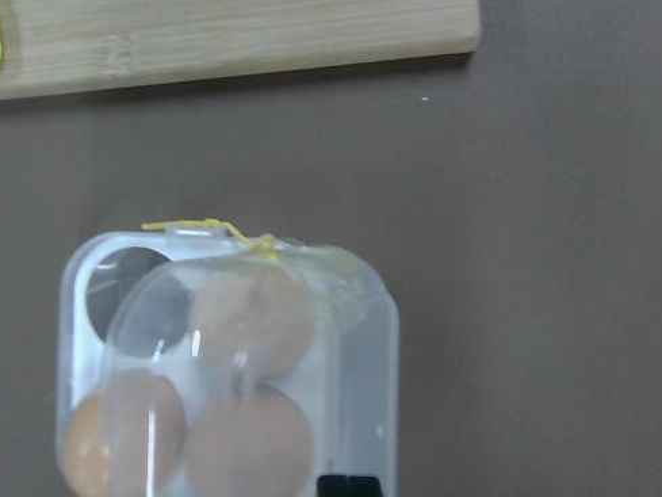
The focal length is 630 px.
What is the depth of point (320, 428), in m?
0.215
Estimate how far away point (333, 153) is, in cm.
25.7
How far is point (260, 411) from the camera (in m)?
0.205
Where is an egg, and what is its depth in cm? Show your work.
Location: (252, 439)
Edge pixels: (188, 441), (312, 441)
Size in the image = 312 - 188 = 124 px
Actual size ≈ 4.1 cm
Depth = focal length · actual size / size in the image = 630 · 4.1 / 124 = 20.8 cm
